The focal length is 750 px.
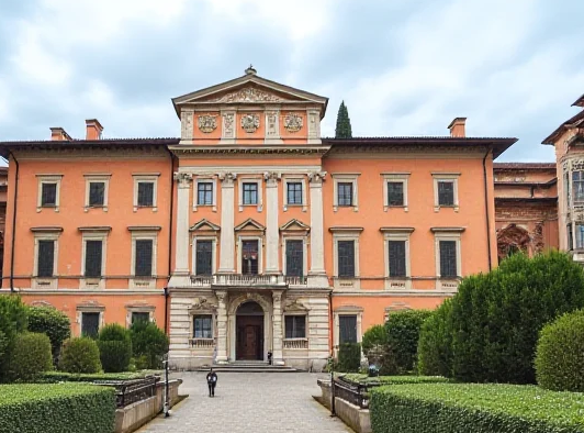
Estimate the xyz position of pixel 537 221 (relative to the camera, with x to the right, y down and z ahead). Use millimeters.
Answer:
(17393, 348, 54134)

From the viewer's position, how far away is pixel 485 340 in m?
16.2

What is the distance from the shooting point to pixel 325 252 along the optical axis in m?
45.3

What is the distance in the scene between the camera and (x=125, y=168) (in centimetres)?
4622

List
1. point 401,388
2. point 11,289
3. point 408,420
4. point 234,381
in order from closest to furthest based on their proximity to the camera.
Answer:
1. point 408,420
2. point 401,388
3. point 234,381
4. point 11,289

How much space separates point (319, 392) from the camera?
28230 millimetres

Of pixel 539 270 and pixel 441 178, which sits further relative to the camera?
pixel 441 178

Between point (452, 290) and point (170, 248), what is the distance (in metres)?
17.0

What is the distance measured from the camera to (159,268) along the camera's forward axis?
4505cm

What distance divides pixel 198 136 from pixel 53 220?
34.0 ft

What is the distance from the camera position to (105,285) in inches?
1771

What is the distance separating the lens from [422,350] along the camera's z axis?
22.4 metres

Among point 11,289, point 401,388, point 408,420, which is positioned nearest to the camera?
point 408,420

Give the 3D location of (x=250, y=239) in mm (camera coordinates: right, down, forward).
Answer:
(-2470, 1345, 44877)

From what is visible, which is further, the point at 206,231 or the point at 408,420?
the point at 206,231

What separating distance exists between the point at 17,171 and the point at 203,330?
15416 millimetres

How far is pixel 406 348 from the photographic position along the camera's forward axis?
2773 cm

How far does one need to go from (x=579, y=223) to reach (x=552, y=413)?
4283 centimetres

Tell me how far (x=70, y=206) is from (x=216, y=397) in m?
23.5

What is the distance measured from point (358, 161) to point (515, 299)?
30.9 m

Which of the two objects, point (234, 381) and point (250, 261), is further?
point (250, 261)

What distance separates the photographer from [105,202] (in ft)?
150

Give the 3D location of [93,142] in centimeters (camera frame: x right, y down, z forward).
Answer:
(-1210, -453, 4539)
